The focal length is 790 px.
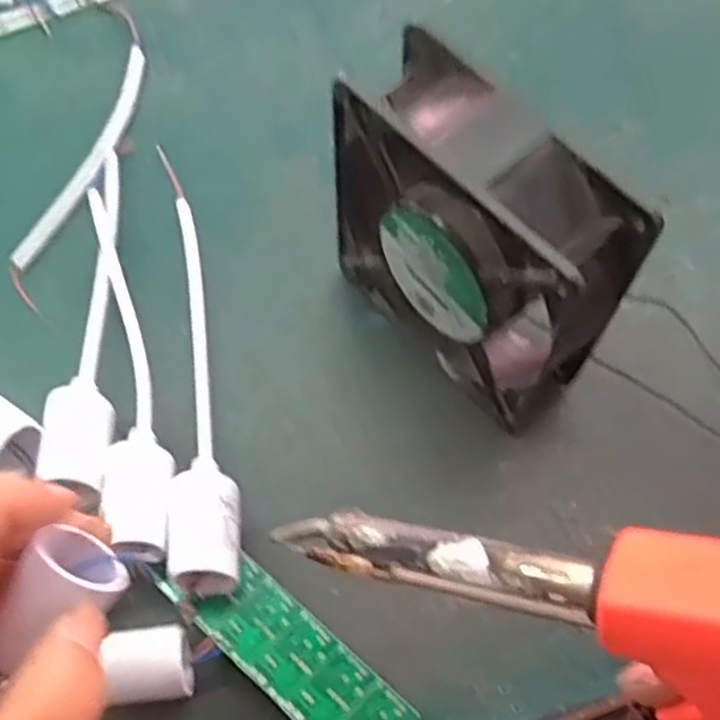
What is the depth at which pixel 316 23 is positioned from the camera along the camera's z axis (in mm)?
494

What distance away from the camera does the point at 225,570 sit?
11.57 inches

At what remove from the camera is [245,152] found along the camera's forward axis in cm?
44.5

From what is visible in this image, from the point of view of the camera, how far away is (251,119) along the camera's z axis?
45.7cm

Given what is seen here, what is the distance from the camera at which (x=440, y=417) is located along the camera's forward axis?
14.63 inches

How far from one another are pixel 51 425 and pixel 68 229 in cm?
12.6

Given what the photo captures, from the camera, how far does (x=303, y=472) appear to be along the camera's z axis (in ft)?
1.197

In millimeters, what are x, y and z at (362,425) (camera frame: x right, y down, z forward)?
(-1, 35, 374)

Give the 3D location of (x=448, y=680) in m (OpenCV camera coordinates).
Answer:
(0.036, 0.136, 0.315)

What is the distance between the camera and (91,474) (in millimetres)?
311

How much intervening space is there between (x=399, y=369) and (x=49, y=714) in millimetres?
237

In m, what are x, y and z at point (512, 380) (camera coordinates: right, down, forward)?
(0.065, 0.015, 0.368)

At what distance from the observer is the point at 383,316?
39.5 centimetres

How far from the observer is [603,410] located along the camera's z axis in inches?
15.21
